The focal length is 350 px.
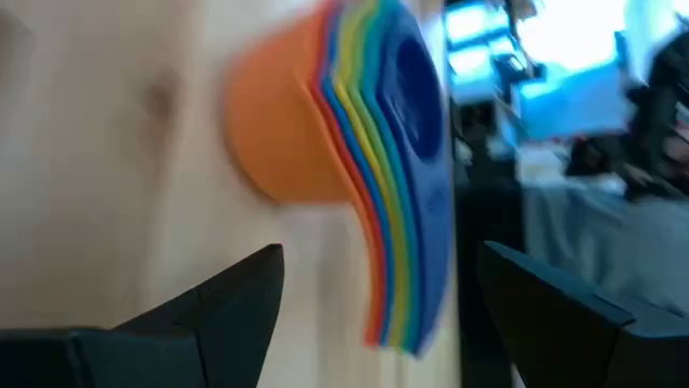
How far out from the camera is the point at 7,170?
8.0cm

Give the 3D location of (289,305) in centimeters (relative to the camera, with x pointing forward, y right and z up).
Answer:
(16.0, -2.5, -5.1)

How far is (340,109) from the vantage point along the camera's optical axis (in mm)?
112

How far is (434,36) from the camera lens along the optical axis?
47.3 cm

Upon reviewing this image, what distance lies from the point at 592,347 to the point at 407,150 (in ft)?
0.259

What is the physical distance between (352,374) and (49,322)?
6.13 inches

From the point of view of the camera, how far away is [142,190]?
10.7cm

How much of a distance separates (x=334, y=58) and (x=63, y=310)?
102mm

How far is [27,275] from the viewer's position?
80mm

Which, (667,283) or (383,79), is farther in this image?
(667,283)

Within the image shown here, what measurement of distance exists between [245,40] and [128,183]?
0.089 metres

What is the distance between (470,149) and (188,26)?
38.9 cm

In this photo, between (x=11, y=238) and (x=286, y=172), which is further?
(x=286, y=172)

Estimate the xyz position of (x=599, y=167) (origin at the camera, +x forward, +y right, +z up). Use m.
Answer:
(0.508, 0.375, 0.038)

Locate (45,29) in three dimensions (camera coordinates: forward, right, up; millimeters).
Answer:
(90, -77, 42)

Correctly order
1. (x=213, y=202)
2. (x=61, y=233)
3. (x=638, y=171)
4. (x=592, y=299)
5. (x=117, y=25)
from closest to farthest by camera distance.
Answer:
(x=592, y=299)
(x=61, y=233)
(x=117, y=25)
(x=213, y=202)
(x=638, y=171)

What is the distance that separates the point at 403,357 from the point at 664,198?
0.465 m

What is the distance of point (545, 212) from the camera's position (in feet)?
1.874

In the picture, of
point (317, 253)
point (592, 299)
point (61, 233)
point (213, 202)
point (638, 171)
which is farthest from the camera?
point (638, 171)

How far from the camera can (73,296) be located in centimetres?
8.7

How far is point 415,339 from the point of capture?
0.451 ft

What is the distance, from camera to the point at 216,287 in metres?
0.075

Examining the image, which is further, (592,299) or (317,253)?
(317,253)
